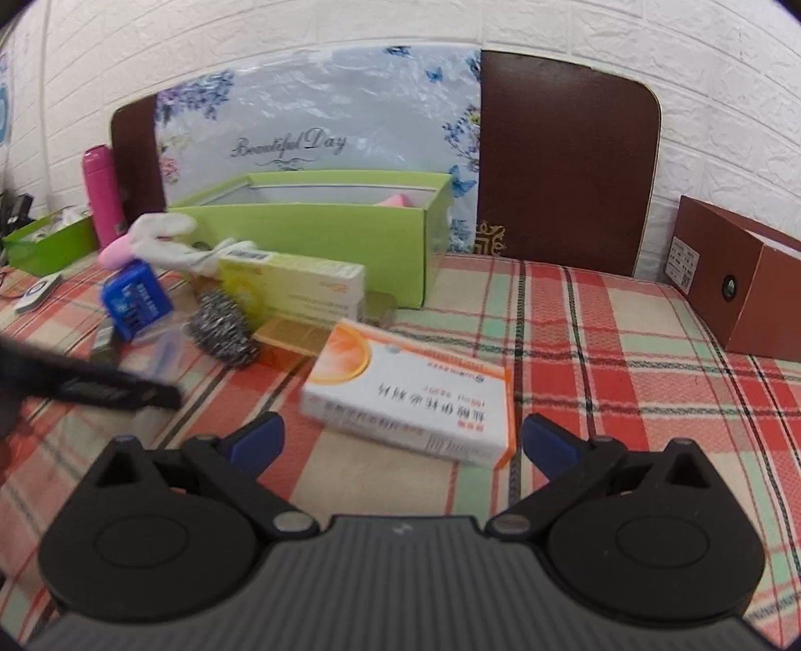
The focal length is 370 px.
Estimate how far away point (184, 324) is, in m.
0.285
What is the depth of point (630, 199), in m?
0.351
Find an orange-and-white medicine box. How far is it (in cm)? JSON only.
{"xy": [374, 383], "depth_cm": 19.1}
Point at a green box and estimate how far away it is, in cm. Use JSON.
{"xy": [324, 213], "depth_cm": 28.1}
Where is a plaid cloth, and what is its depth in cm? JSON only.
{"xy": [613, 355], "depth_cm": 26.0}
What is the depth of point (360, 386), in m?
0.188
